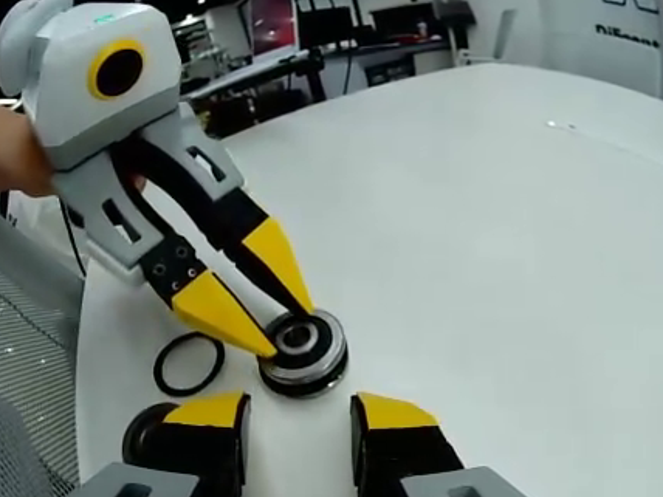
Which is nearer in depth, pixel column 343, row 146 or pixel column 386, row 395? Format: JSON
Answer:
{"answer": "pixel column 386, row 395"}
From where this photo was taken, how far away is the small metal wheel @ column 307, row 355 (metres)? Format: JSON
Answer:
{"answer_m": 0.134}
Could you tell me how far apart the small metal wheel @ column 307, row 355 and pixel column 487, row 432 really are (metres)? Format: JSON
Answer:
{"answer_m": 0.084}
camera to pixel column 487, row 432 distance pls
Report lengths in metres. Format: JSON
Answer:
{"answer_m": 0.107}
